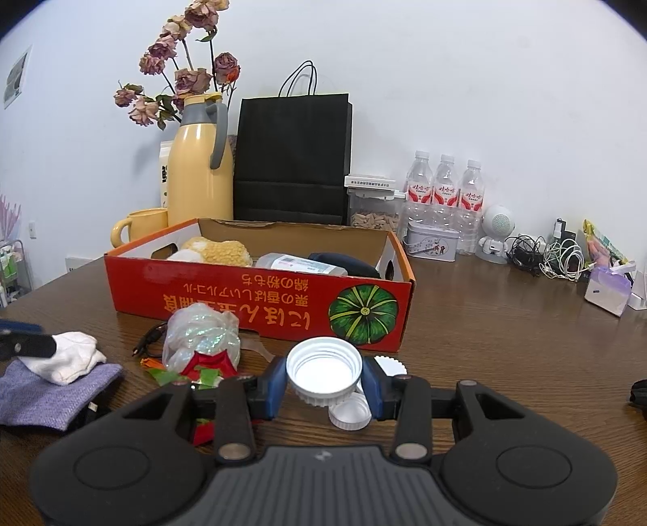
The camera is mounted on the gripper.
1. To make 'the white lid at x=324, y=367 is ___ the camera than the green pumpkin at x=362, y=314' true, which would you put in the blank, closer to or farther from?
closer to
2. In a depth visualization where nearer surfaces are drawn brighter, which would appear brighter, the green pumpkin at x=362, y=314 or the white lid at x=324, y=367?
the white lid
